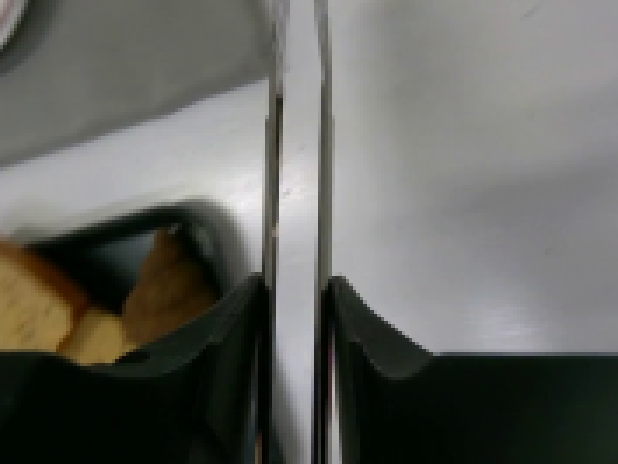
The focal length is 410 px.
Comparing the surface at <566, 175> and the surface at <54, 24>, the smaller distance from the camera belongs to the surface at <566, 175>.
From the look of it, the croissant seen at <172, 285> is 0.273 metres from the camera.
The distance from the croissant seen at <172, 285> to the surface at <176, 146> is 0.098 metres.
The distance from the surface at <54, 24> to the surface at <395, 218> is 0.273 metres.
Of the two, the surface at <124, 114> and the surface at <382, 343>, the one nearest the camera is the surface at <382, 343>.
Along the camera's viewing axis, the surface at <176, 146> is 0.289 metres out.
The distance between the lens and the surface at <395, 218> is 0.266 metres.
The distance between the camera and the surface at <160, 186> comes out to 0.296 metres.
